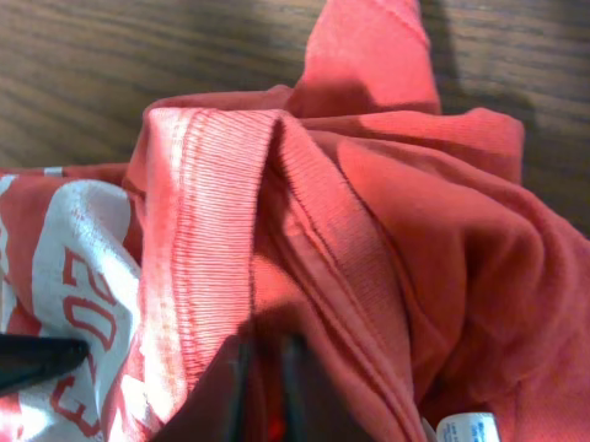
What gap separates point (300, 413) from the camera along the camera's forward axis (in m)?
0.06

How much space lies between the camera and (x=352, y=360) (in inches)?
3.50

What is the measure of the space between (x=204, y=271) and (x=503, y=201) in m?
0.07

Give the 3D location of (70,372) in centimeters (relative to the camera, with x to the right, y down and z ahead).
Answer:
(-9.1, 6.2, 15.5)

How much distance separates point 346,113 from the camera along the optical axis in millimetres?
127

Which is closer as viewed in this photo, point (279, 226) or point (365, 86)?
point (279, 226)

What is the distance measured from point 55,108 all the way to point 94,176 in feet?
0.18

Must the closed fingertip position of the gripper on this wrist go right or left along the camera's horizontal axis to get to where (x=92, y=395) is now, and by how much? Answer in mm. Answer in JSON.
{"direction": "left", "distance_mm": 73}

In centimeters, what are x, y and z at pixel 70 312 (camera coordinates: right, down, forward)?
(-8.8, 3.6, 15.0)

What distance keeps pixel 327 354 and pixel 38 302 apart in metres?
0.13

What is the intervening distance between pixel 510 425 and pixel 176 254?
0.301ft

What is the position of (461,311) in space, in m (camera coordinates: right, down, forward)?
(0.040, 0.022, 0.099)

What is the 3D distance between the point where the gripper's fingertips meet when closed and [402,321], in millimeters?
35

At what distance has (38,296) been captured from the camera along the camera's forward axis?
0.497ft

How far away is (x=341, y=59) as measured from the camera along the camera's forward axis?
0.409 ft

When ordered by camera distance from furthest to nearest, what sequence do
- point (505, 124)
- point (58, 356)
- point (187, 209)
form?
point (58, 356) > point (505, 124) > point (187, 209)

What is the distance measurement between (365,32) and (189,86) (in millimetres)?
82

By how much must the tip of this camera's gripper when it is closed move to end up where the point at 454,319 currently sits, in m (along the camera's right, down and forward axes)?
(0.046, -0.010, 0.005)

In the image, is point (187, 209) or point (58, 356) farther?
point (58, 356)

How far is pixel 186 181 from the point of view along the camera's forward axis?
88 mm

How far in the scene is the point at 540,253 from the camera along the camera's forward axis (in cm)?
9.3

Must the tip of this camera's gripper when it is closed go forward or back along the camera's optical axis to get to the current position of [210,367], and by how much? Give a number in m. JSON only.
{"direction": "back", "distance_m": 0.021}

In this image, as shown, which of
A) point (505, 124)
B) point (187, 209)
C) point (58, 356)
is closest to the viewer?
point (187, 209)

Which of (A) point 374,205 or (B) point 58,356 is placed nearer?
(A) point 374,205

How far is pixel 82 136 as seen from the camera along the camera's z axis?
0.594ft

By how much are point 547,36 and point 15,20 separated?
238mm

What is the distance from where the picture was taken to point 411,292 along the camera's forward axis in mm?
100
